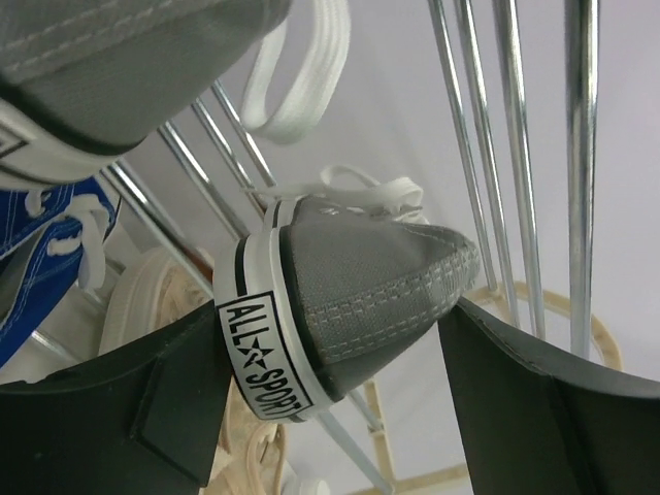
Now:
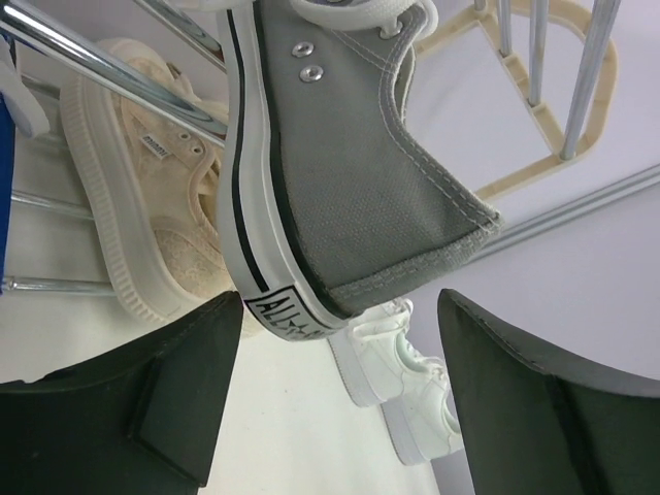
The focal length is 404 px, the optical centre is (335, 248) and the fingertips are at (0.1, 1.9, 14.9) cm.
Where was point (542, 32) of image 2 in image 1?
[540, 309]
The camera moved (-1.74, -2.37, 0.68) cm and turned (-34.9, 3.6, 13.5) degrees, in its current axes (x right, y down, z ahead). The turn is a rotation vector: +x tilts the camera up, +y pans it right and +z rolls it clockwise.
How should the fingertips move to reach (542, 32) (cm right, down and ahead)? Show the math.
Same point in image 1: (540, 309)
Lens distortion: small, but the shift is too small to rely on once the turn is undone
Depth ≈ 26.3 cm
Right of the camera ≈ 13.7 cm
Down from the camera ≈ -14.2 cm
From the fingertips = (right, down, depth) - fingertips = (13.7, -14.2, 26.3) - (0.1, 1.9, 14.9) = (13.6, -16.1, 11.4) cm
Would the fingertips close on that exact spot? no
